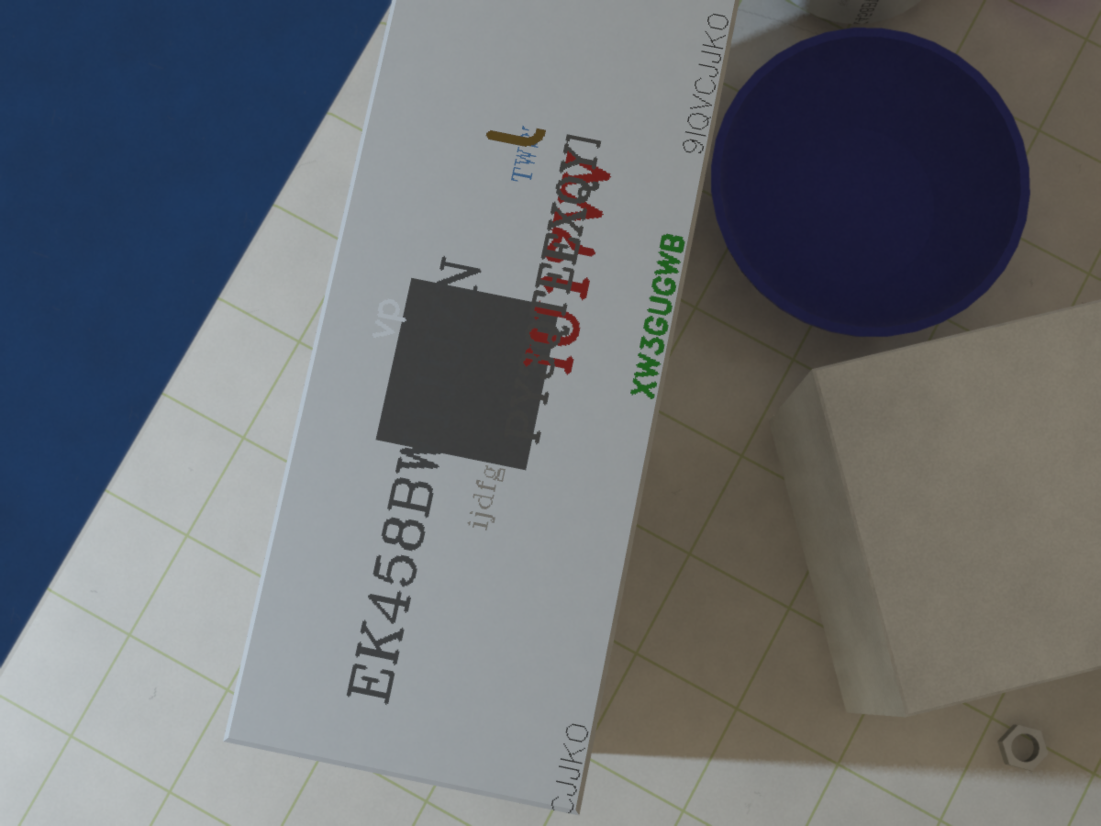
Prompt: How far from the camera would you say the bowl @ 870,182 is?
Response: 594 millimeters

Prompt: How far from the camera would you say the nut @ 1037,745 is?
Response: 565 millimeters

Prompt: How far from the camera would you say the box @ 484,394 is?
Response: 290 millimeters

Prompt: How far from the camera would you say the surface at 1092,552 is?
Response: 482 millimeters

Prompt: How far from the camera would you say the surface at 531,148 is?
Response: 296 millimeters

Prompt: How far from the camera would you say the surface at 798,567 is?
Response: 578 millimeters

